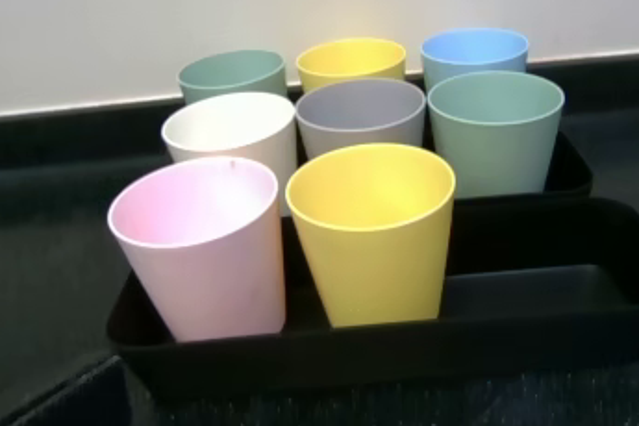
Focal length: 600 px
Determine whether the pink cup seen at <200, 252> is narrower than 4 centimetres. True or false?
false

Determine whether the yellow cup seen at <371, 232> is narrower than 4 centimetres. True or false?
false

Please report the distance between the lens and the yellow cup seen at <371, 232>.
24.2 centimetres

